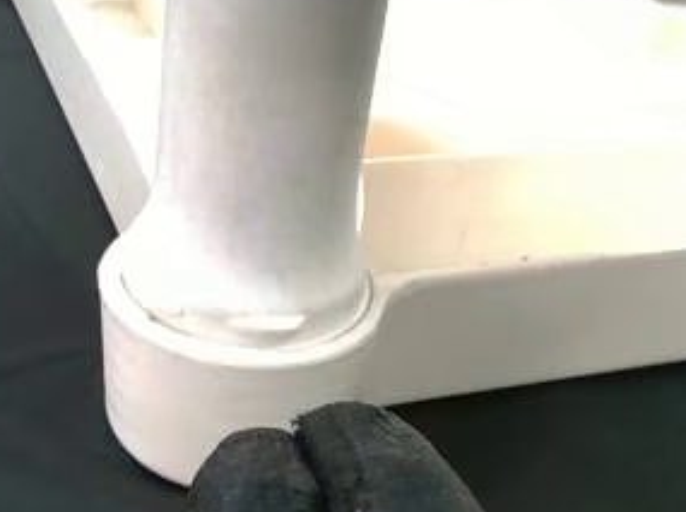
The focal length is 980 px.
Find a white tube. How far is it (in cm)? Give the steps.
Location: (241, 248)
Edges: (162, 98), (366, 116)
Span in the image = √((366 − 162)² + (116 − 98)²) = 205 px
Actual span ≈ 3.3 cm
Distance = focal length × actual span / span in the image = 980 × 3.3 / 205 = 15.8 cm
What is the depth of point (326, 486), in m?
0.079
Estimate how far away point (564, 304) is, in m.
0.196
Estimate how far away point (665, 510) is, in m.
0.200
